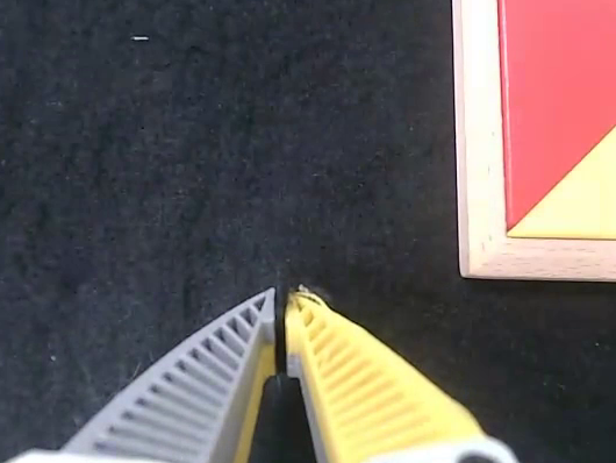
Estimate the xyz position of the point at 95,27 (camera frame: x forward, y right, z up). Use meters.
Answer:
(0.149, -0.060, 0.058)

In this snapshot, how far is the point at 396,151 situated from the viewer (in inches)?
5.66

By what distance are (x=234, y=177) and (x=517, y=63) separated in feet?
0.27

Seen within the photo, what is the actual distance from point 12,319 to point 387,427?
0.11m

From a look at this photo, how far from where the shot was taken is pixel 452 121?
143 millimetres

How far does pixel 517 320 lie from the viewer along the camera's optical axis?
140 millimetres

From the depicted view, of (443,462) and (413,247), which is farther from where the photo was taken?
(413,247)

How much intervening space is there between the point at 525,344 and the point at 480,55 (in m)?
0.08

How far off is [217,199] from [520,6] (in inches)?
3.80

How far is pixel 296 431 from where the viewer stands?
13.8 cm

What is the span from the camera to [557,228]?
0.14 metres

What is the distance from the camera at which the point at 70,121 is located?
0.15 m

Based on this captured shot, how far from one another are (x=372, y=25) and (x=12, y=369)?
13.5cm

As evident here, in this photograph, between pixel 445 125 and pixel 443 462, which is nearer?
pixel 443 462

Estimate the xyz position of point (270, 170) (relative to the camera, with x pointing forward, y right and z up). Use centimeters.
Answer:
(14.5, -1.0, 1.7)

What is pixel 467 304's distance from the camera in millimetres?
140

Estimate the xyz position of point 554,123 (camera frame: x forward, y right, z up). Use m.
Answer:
(0.138, 0.065, 0.028)

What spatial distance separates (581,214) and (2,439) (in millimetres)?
162

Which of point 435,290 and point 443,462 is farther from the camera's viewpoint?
point 435,290

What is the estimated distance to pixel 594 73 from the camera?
139 millimetres

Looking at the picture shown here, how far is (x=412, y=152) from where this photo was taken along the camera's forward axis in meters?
0.14
